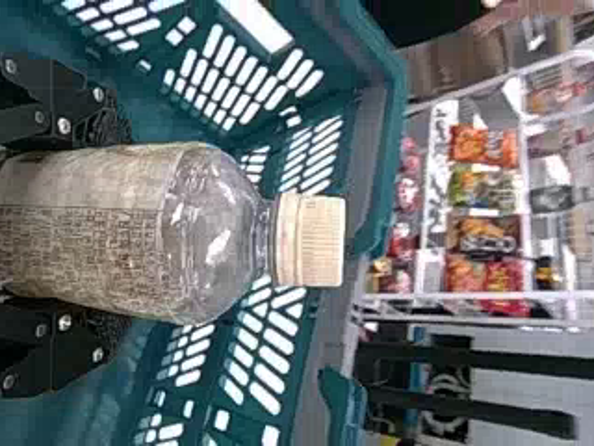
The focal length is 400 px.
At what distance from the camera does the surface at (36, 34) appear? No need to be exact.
~35cm
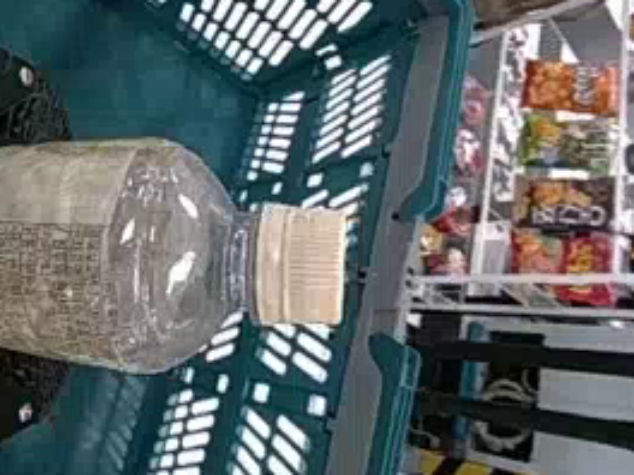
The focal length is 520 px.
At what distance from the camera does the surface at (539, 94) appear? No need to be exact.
~145cm
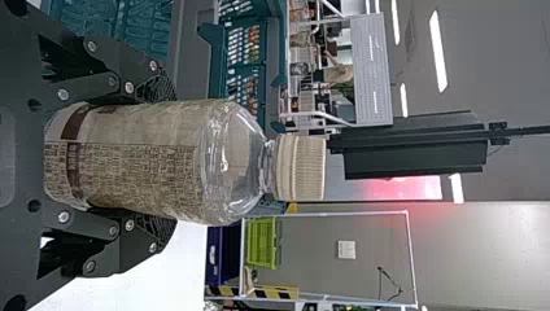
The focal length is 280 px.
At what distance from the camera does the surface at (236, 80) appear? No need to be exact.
~60cm
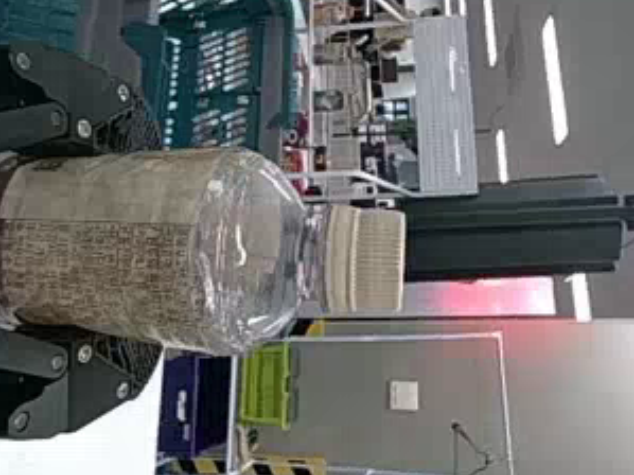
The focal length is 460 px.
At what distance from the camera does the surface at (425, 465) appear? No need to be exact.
~200cm
